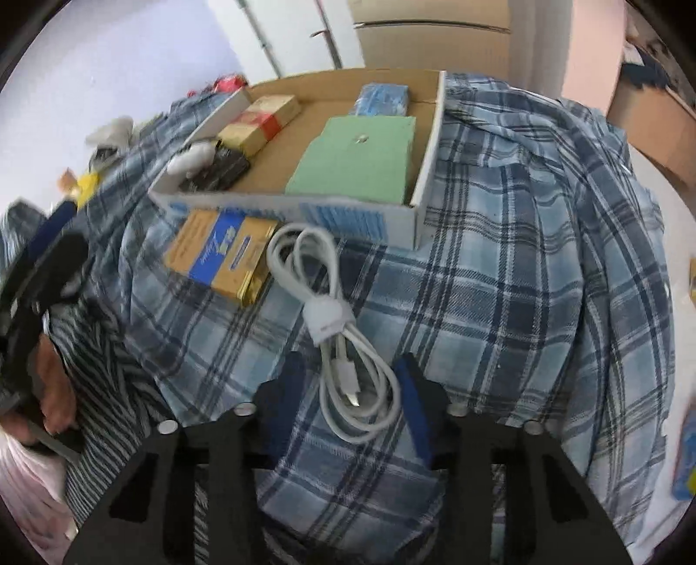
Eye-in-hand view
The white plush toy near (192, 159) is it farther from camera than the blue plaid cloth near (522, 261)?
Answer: Yes
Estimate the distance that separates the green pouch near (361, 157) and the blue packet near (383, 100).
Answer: 88mm
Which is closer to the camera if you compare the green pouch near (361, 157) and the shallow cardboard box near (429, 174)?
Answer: The shallow cardboard box
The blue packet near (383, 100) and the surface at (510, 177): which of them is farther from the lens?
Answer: The blue packet near (383, 100)
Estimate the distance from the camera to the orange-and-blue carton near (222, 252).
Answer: 161mm
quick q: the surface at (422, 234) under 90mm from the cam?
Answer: No
